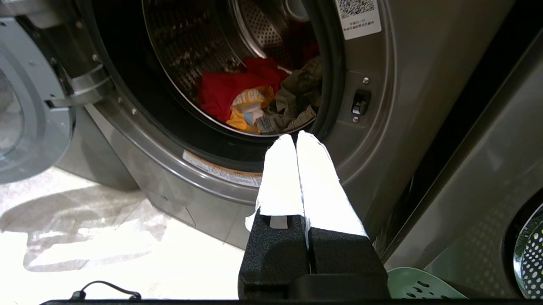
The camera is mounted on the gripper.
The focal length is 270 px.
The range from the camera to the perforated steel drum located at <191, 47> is 27.5 inches.
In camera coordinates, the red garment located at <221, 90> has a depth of 27.5 inches.
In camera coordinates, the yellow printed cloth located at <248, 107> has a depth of 25.2 inches.
